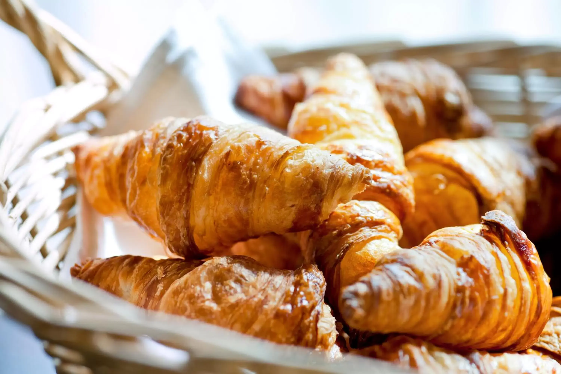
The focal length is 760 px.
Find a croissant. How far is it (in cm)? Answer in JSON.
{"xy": [213, 182], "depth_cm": 33.7}
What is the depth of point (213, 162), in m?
0.34
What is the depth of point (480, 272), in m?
0.31
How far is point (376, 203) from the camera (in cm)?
37.0
